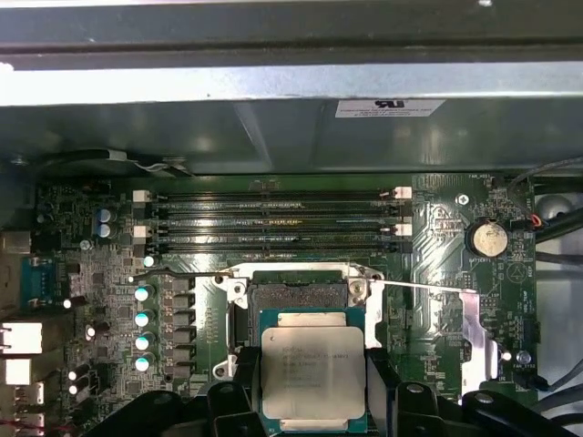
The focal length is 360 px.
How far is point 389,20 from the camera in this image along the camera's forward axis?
0.068 meters

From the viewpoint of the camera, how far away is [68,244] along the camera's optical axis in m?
0.220

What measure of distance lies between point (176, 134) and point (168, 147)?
26mm

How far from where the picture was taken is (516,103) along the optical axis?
0.101 meters

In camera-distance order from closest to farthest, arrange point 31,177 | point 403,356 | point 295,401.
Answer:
point 295,401 < point 31,177 < point 403,356

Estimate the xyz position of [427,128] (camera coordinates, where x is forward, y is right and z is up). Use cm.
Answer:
(13.1, 5.0, 3.4)

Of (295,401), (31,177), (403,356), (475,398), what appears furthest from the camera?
(403,356)

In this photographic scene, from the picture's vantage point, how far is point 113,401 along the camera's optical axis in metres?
0.218

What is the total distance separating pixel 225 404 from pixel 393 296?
13.8 cm

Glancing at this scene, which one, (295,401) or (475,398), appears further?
(295,401)

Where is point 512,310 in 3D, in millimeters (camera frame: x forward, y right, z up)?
(214, 134, -53)

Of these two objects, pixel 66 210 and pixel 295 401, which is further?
pixel 66 210

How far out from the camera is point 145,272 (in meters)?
0.219

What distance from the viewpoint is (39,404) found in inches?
8.05

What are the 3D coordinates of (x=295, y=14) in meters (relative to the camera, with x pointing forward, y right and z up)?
(0.068, 0.001, 0.040)

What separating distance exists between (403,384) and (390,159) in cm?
11.5

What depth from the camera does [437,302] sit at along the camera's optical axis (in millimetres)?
215

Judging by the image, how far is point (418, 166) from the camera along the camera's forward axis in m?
0.208

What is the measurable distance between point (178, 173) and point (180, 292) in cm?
7.2

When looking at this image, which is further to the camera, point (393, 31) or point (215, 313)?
point (215, 313)

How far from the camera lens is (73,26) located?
0.069 metres

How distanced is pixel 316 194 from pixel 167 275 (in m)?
0.102

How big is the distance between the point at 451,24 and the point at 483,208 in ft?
0.568
